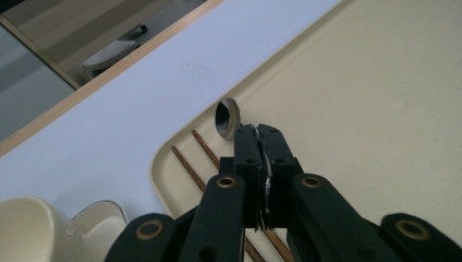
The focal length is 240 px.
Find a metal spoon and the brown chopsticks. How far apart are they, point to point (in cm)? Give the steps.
Metal spoon: pixel (228, 117), depth ≈ 19.6 cm
Brown chopsticks: pixel (190, 170), depth ≈ 20.6 cm
Offset in the image plane ≈ 5.7 cm
Depth offset = 20.6 - 19.6 = 1.0 cm
Total distance = √(offset in the image plane² + depth offset²) = √(5.7² + 1.0²) = 5.8 cm
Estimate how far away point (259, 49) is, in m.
0.291
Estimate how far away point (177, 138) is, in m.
0.232
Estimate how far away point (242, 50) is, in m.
0.301
